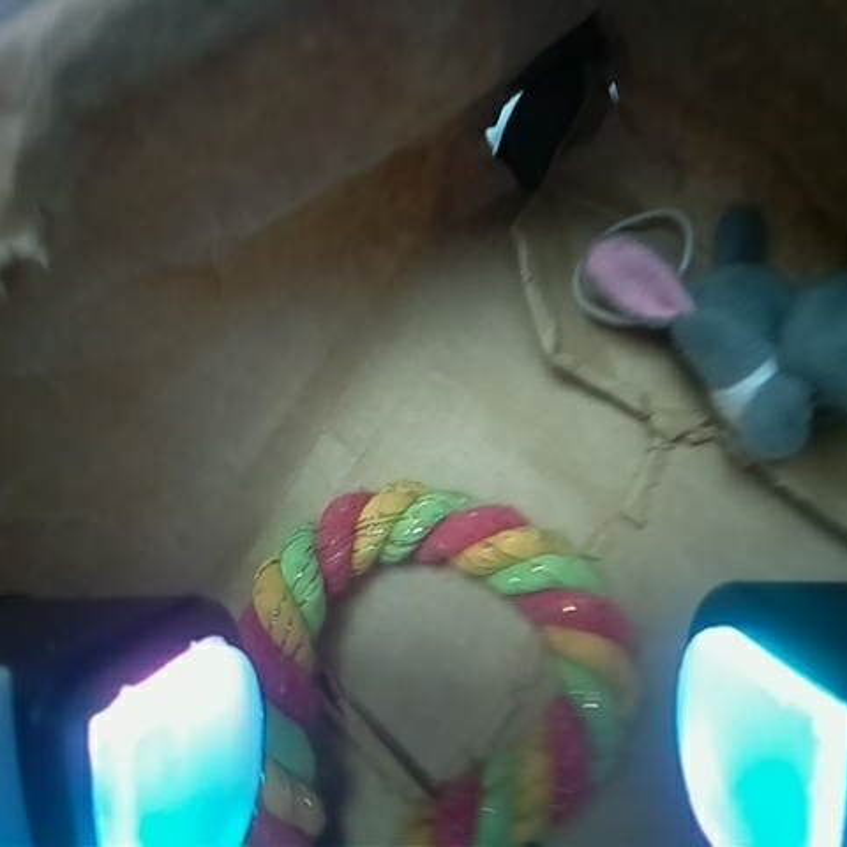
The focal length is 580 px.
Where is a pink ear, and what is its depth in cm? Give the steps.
Position in the image: (632, 277)
Edges: (593, 245), (676, 316)
Size in pixels = √((676 - 593)² + (316 - 245)²) = 109 px
Real size ≈ 2.5 cm
Distance from the camera = focal length · real size / size in pixels = 580 · 2.5 / 109 = 13.3 cm
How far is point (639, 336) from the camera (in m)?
0.151
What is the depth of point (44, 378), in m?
0.098
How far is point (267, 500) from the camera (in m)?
0.144
